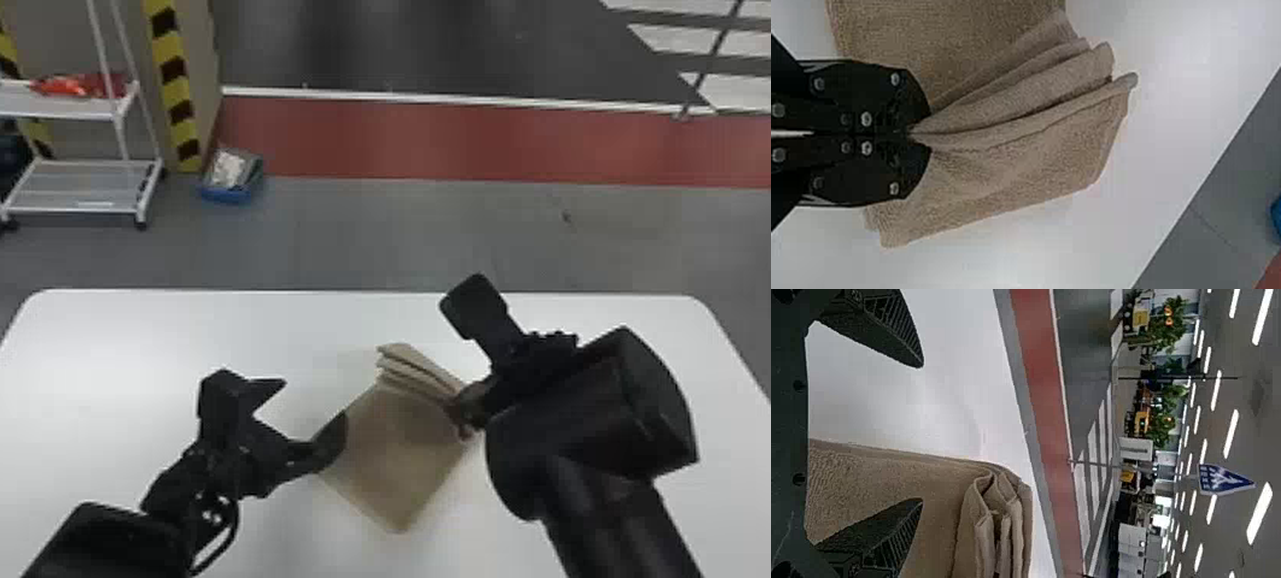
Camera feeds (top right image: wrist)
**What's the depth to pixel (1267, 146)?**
64.7 inches

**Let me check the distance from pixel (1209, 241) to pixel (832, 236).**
65.4 inches

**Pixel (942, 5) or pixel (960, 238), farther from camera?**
pixel (960, 238)

